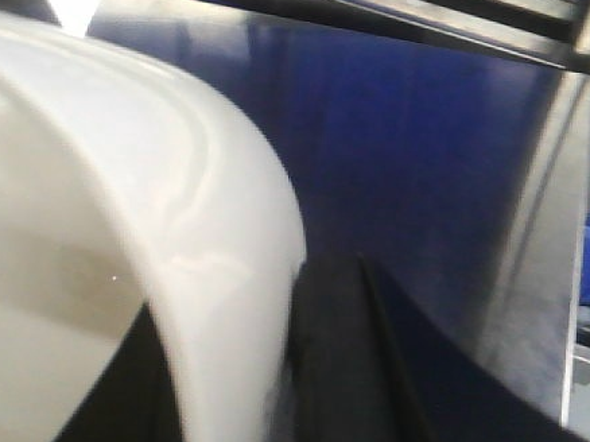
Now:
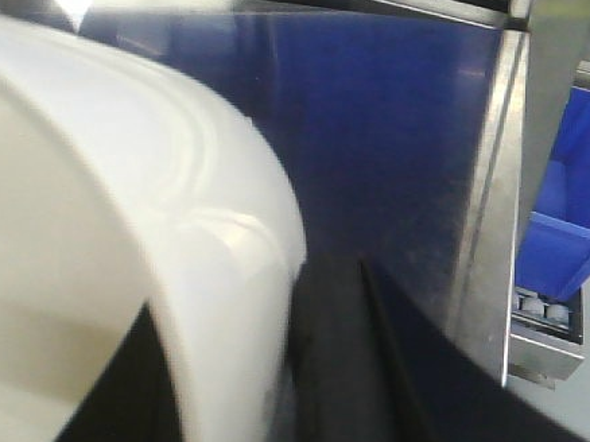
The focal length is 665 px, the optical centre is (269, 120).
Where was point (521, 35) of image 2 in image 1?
[587, 78]
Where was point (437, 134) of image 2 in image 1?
[487, 211]
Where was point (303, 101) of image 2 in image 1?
[332, 158]
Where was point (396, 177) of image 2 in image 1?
[439, 269]
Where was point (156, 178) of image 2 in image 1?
moved
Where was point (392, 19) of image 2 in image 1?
[436, 48]
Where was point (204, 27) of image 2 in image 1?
[220, 51]
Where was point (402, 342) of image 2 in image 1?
on the gripper
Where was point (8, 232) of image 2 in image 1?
out of view
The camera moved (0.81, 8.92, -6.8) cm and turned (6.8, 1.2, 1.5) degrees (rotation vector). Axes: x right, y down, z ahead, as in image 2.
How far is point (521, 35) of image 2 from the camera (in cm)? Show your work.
Match in image 1: (587, 78)
Lens distortion: small
Corrected for the turn = (587, 78) rotated by (-6.8, -1.2, -1.5) degrees = (570, 149)
Shift in y = 149 - 35 = 114 px
Pixels from centre = 149 - 120 = 29 px
Depth = (focal length * move down - pixels from centre * move ahead) / shift = (665 * 8.92 - 29 * (-6.8)) / 114 = (5931.8 - (-197.2)) / 114 = 6129 / 114 = 53.8 cm
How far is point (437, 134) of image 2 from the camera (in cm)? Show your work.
Match in image 1: (487, 211)
Lens distortion: small
Corrected for the turn = (487, 211) rotated by (-6.8, -1.2, -1.5) degrees = (480, 286)
Shift in y = 286 - 134 = 152 px
Pixels from centre = 286 - 120 = 166 px
Depth = (focal length * move down - pixels from centre * move ahead) / shift = (665 * 8.92 - 166 * (-6.8)) / 152 = (5931.8 - (-1128.8)) / 152 = 7060.6 / 152 = 46.5 cm
